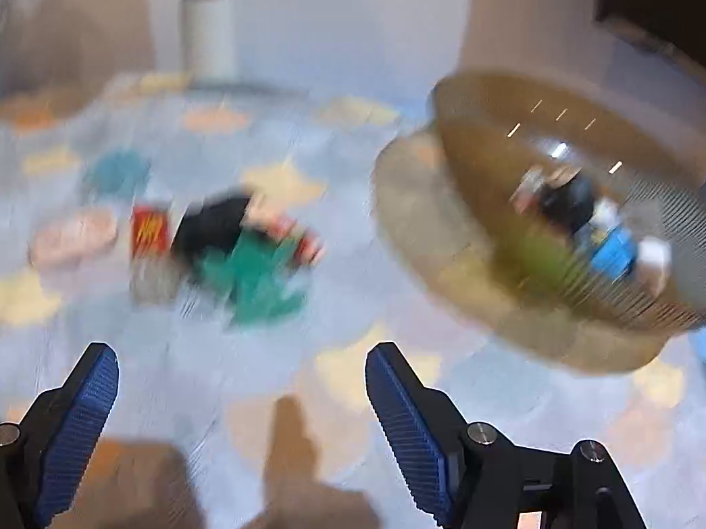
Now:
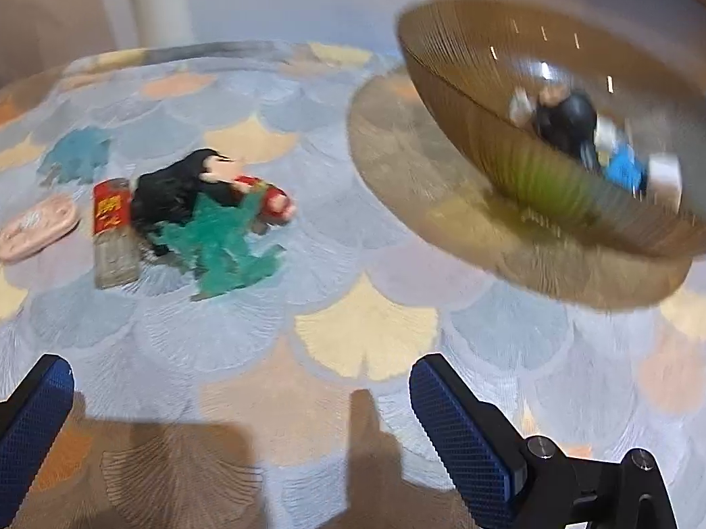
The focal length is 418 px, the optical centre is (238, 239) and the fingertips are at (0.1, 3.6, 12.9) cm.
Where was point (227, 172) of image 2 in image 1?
[267, 214]
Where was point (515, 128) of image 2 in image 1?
[522, 202]
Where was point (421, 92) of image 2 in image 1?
[444, 158]
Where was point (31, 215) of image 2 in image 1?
[69, 225]
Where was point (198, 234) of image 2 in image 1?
[237, 268]
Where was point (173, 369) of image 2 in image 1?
[203, 389]
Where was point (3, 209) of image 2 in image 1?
[40, 213]
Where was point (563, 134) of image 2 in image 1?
[564, 213]
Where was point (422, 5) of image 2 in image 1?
[456, 77]
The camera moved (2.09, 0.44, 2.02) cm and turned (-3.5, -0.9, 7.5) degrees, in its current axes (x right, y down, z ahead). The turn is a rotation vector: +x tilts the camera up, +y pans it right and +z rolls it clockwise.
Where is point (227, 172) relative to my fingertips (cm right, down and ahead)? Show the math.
Same point in image 1: (267, 214)
Lens distortion: small
With the camera's turn undone = (267, 214) rotated by (3.5, 0.9, -7.5) degrees = (269, 184)
Disparity in x = 269 − 227 = 42 px
Pixels from centre = 269 − 238 = 31 px
Depth = (focal length × move right − pixels from centre × move ahead) / disparity = (418 × 2.09 − 31 × 2.02) / 42 = (873.62 − 62.62) / 42 = 811 / 42 = 19.3 cm
Right of the camera = (x − centre x) × depth / focal length = (227 − 238) × 19.3 / 418 = -0.5 cm
Down from the camera = (y − centre y) × depth / focal length = (172 − 239) × 19.3 / 418 = -3.1 cm
From the fingertips = (right, down, depth) − fingertips = (-0.5, -3.1, 19.3) − (0.1, 3.6, 12.9) = (-0.6, -6.7, 6.4) cm
If I closed now, would that point be between the fingertips? no
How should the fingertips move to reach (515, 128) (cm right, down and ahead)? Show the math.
Same point in image 1: (522, 202)
Lens distortion: too large to triangulate
Depth ≈ 12.5 cm
Right of the camera ≈ 10.2 cm
Down from the camera ≈ -4.1 cm
From the fingertips = (right, down, depth) − fingertips = (10.2, -4.1, 12.5) − (0.1, 3.6, 12.9) = (10.1, -7.7, -0.4) cm
If I closed now, would that point be between the fingertips? no
